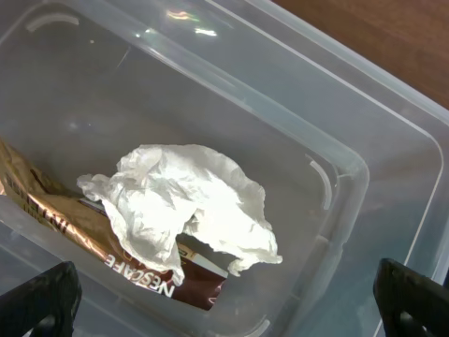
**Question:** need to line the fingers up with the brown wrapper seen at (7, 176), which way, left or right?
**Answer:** left

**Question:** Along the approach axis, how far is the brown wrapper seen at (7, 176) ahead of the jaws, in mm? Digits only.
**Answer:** 94

